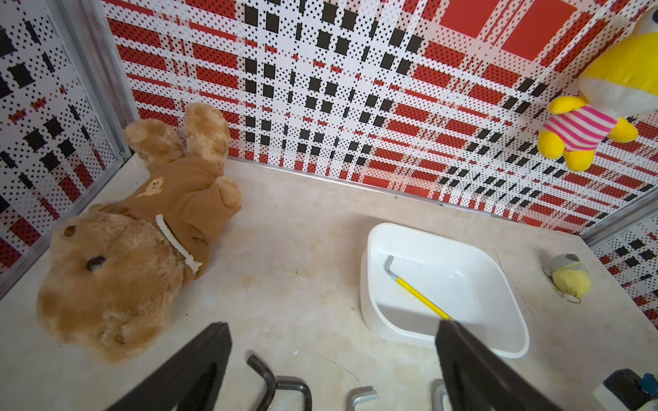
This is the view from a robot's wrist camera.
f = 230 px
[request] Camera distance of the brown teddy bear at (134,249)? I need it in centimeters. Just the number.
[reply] 22.8
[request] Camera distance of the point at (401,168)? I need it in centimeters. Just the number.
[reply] 57.1
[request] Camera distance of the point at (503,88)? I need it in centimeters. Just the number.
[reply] 42.5
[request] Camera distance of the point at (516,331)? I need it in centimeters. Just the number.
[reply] 34.8
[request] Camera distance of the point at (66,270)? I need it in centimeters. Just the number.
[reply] 20.6
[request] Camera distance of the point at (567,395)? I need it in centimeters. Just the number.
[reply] 36.1
